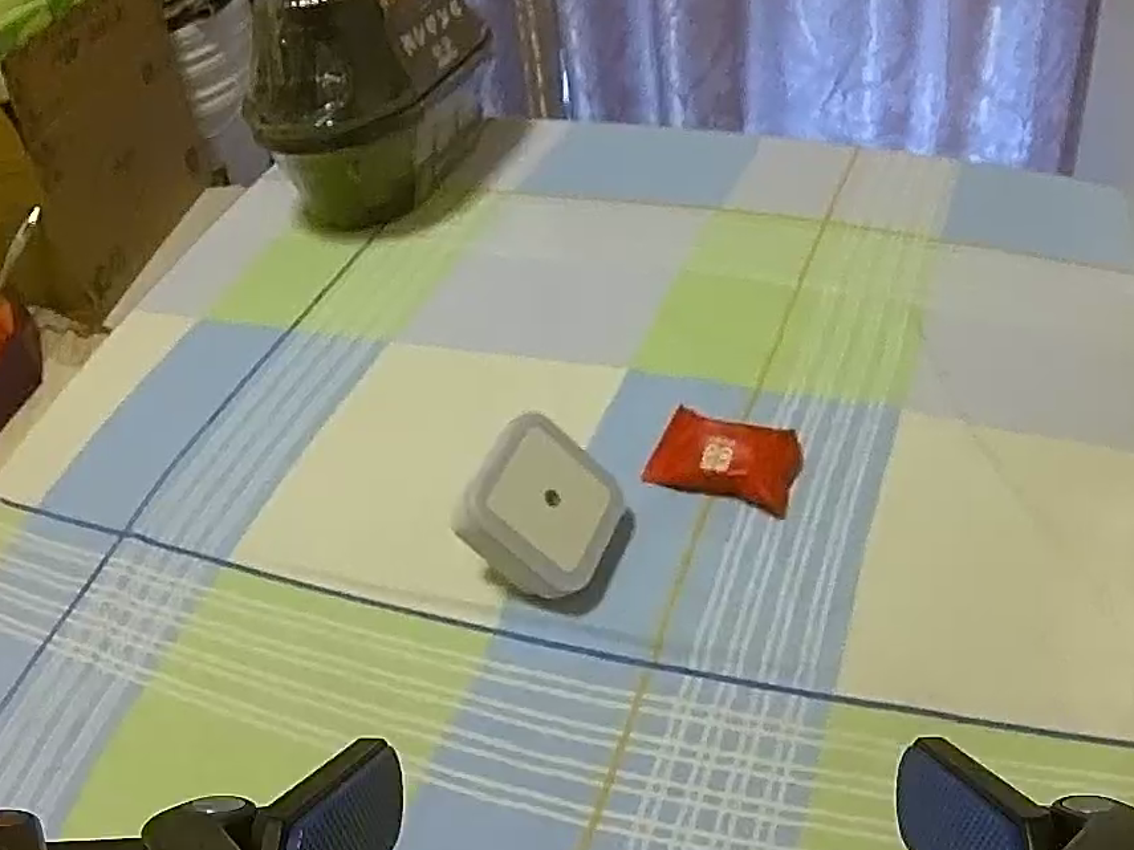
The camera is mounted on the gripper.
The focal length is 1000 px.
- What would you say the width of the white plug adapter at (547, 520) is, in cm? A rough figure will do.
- About 7 cm.
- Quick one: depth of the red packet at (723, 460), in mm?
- About 460 mm.
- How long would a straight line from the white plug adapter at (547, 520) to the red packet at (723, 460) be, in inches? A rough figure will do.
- About 4 in.
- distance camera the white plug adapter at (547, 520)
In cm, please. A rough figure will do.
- About 42 cm.
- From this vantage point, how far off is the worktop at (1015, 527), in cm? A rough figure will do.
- About 44 cm.
